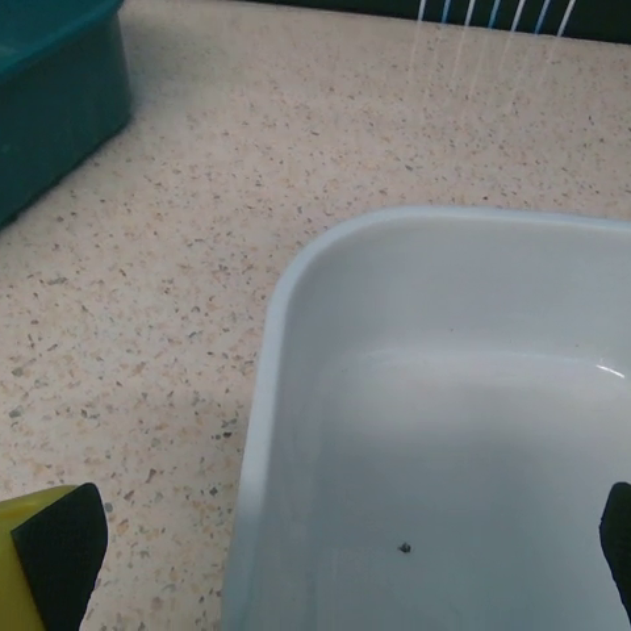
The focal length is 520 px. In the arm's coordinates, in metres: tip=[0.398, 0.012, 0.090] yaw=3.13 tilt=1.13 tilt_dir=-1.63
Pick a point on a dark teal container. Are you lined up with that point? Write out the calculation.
Dark teal container: pixel (3, 118)
Going straight down, the gripper lands at: (327, 595)
Offset right in the picture ~ -0.136 m
Offset up in the picture ~ 0.159 m
Picture right, in the arm's axes = (cos(yaw), sin(yaw)) = (cos(3.13), sin(3.13)) = (-1.000, 0.012)
Picture up, in the arm's axes = (-sin(yaw), cos(yaw)) = (-0.012, -1.000)
Move = offset right * picture right + offset up * picture up = -0.136 * (-1.000, 0.012) + 0.159 * (-0.012, -1.000) = (0.134, -0.161) m
Target = tip + move = (0.398, 0.012) + (0.134, -0.161) = (0.532, -0.149) m
Length of the move = sqrt(0.134**2 + (-0.161)**2) = 0.209 m
Lined up (within 0.02 m)? 0.209 >= 0.02, so no
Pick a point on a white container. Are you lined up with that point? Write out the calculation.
White container: pixel (501, 435)
Going straight down, the gripper lands at: (327, 595)
Offset right in the picture ~ 0.063 m
Offset up in the picture ~ 0.054 m
Picture right, in the arm's axes = (cos(yaw), sin(yaw)) = (cos(3.13), sin(3.13)) = (-1.000, 0.012)
Picture up, in the arm's axes = (-sin(yaw), cos(yaw)) = (-0.012, -1.000)
Move = offset right * picture right + offset up * picture up = 0.063 * (-1.000, 0.012) + 0.054 * (-0.012, -1.000) = (-0.064, -0.053) m
Target = tip + move = (0.398, 0.012) + (-0.064, -0.053) = (0.334, -0.041) m
Length of the move = sqrt((-0.064)**2 + (-0.053)**2) = 0.083 m
Lined up (within 0.02 m)? 0.083 >= 0.02, so no
